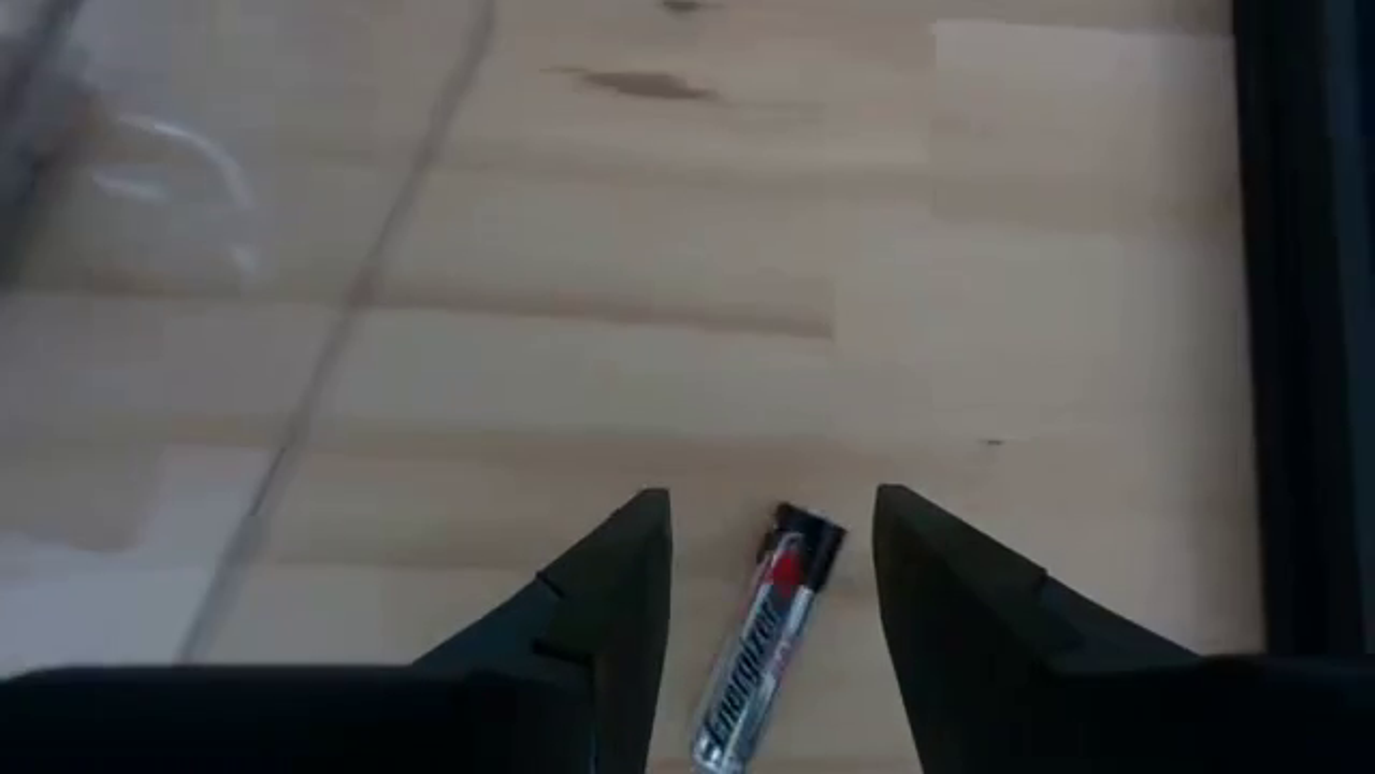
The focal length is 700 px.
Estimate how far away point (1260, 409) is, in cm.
14.6
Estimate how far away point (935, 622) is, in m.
0.08
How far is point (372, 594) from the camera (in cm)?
13.3
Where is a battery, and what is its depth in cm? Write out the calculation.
Pixel: (800, 549)
Endpoints: (735, 633), (788, 655)
Size in the image = √((788 − 735)² + (655 − 633)²) = 57 px
Actual size ≈ 1.1 cm
Distance = focal length × actual size ÷ size in the image = 700 × 1.1 ÷ 57 = 13.5 cm
